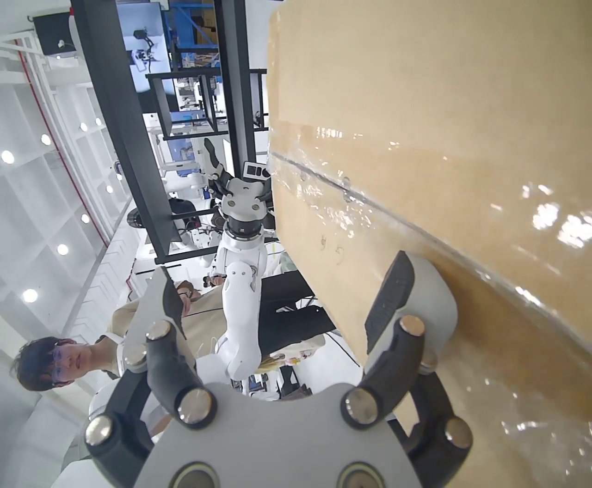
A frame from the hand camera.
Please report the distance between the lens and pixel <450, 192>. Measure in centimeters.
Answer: 8.5 centimeters.
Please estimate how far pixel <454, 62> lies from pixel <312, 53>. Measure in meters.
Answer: 0.111 meters.
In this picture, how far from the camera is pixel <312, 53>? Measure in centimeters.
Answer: 14.8 centimeters.
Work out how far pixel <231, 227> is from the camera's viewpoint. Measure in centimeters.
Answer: 39.7 centimeters.
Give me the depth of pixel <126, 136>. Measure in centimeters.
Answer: 55.6 centimeters.
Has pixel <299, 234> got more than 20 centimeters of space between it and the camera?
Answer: Yes.
